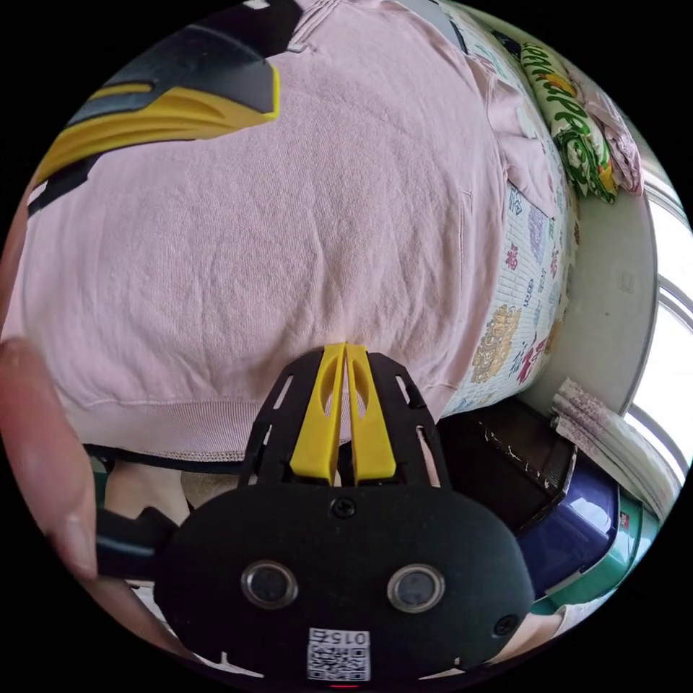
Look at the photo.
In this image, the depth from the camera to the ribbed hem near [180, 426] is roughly 12 cm.
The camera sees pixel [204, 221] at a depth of 9 cm.
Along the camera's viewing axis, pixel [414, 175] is 12 cm out.
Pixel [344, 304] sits 14 cm from the camera.
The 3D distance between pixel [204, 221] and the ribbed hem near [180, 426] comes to 15 cm.
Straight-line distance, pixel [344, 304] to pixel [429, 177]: 13 cm.
